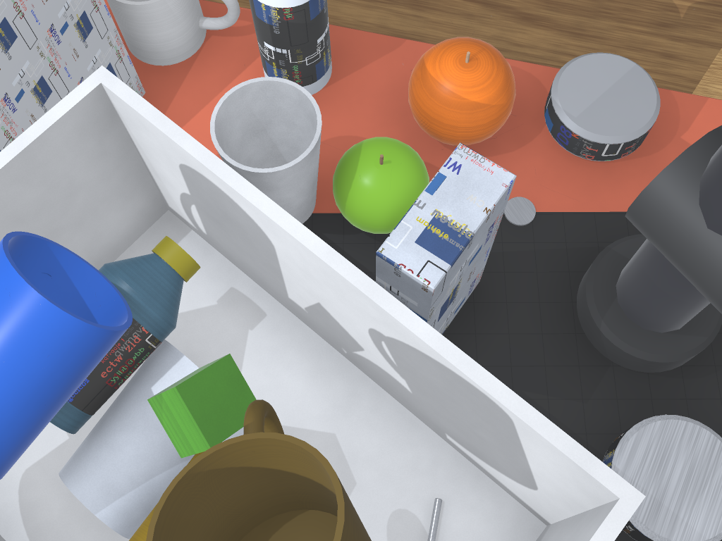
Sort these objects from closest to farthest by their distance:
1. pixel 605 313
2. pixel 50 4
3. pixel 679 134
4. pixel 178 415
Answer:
pixel 178 415
pixel 50 4
pixel 605 313
pixel 679 134

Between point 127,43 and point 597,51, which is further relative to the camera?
point 597,51

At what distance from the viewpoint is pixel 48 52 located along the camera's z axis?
1.710ft

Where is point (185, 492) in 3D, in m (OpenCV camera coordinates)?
(-0.081, 0.102, 0.364)

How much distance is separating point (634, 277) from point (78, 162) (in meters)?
0.36

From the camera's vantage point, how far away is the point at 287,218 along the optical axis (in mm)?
430

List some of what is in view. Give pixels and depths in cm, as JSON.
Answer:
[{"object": "coin", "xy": [519, 211], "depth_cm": 61.6}, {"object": "cup", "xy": [271, 139], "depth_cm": 59.2}]

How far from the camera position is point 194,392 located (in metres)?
0.43

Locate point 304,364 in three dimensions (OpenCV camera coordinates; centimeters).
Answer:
(-4.1, 6.8, 57.1)

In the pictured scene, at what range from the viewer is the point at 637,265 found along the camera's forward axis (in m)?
0.51

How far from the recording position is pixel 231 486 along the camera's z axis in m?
0.39

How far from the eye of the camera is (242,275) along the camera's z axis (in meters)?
0.60

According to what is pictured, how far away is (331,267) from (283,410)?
17.7 cm

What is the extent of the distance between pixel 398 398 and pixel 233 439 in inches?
8.02

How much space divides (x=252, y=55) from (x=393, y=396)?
32.0 centimetres

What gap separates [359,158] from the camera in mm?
565

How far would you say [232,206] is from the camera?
0.47m
